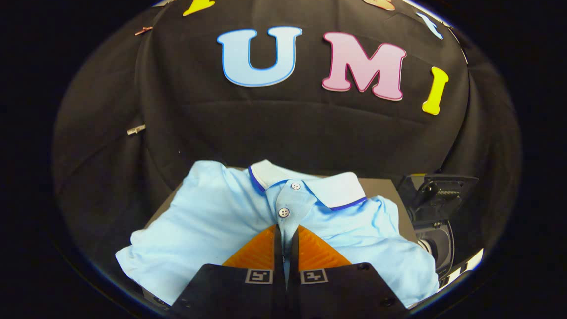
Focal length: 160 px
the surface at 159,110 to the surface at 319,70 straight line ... 0.772 m
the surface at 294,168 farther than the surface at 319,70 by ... 0.268 m
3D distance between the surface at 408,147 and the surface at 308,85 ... 0.593 m
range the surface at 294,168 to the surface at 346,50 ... 0.639 m
